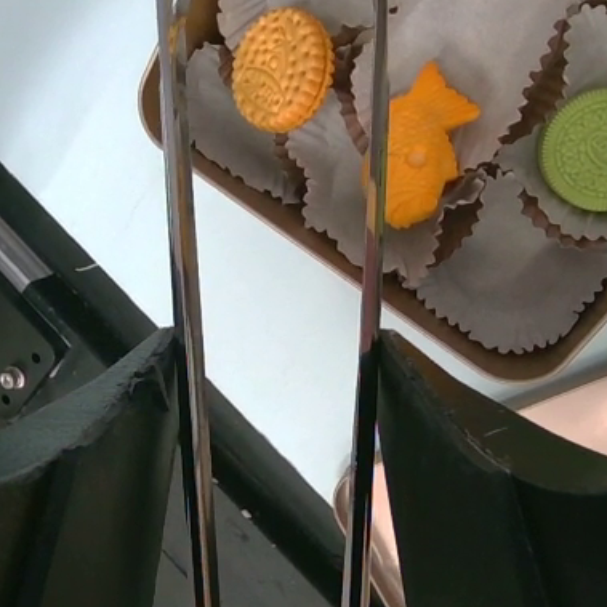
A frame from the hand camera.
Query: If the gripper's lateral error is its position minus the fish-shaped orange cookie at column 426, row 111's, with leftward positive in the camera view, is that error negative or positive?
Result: positive
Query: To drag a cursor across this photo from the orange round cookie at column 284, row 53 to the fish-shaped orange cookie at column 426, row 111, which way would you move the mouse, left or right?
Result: right
